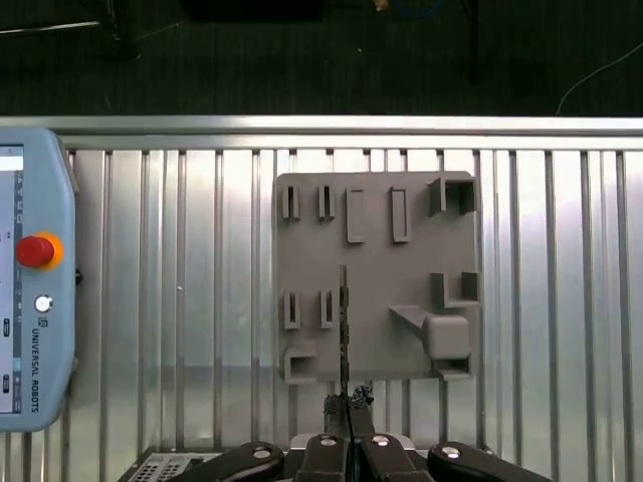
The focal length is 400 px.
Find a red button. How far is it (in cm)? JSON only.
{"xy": [34, 250], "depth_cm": 35.9}
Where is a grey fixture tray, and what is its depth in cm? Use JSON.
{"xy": [400, 228], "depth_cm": 40.9}
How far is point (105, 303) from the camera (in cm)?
41.8
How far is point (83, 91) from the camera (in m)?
1.243
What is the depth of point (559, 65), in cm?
128.4
